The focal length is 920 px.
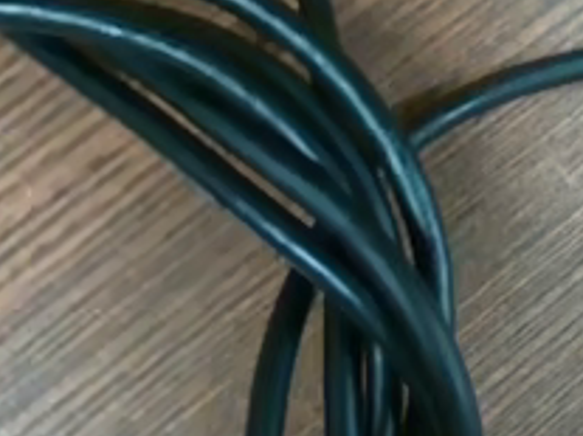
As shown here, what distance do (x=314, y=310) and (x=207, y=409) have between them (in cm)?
2.4

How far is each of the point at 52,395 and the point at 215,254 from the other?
0.035 m

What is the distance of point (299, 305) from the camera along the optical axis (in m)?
0.150

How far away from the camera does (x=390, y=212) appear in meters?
0.139

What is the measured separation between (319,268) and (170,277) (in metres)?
0.033

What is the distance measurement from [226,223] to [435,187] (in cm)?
3.6

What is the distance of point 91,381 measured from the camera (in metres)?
0.152

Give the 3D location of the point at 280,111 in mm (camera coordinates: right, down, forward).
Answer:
(-1, -15, 135)

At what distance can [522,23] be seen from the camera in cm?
16.0

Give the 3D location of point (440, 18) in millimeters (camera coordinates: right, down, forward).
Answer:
(26, -35, 159)

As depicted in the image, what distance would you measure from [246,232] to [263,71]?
2.8 cm

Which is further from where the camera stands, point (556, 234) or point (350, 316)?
point (556, 234)

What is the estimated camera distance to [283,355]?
0.485ft

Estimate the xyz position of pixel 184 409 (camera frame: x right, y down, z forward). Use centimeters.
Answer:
(-1.7, 3.2, 15.2)

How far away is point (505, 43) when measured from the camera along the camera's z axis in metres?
0.159

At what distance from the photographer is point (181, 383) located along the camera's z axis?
0.152m

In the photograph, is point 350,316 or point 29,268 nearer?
point 350,316

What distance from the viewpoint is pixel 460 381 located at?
0.127 meters

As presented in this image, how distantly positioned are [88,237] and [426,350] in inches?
2.39

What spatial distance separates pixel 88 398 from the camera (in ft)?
0.498
